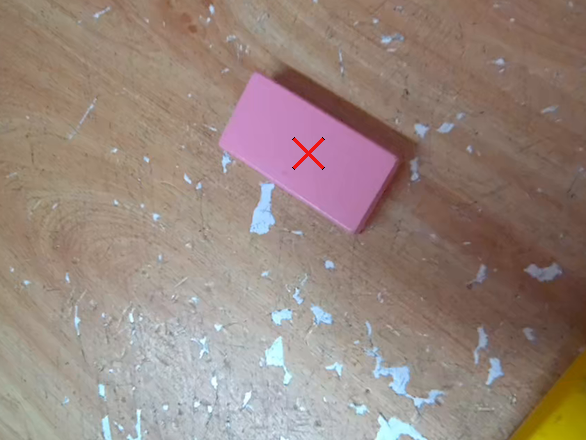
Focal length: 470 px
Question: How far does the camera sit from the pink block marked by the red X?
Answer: 6.5 inches

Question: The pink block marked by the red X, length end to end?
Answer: 2.4 inches

